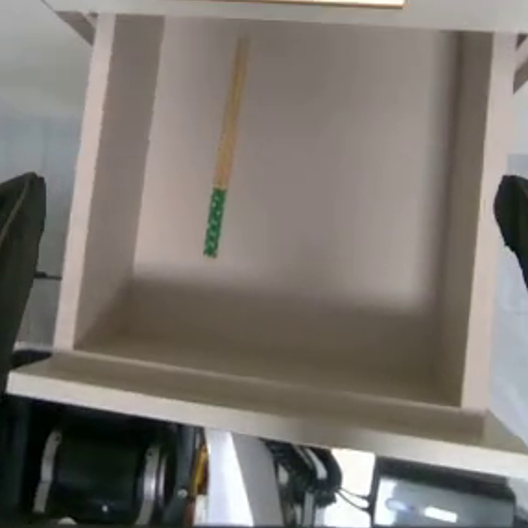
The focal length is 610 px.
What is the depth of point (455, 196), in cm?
57.5
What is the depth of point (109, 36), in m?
0.542
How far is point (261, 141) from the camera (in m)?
0.643
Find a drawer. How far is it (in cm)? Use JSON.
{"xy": [303, 338], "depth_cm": 61.9}
